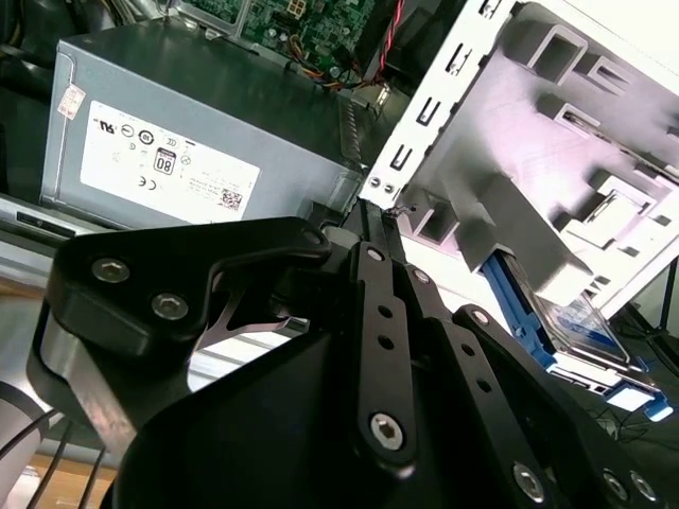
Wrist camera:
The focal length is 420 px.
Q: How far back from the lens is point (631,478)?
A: 80 millimeters
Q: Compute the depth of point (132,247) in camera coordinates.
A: 82 millimeters
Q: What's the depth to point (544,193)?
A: 376 millimeters
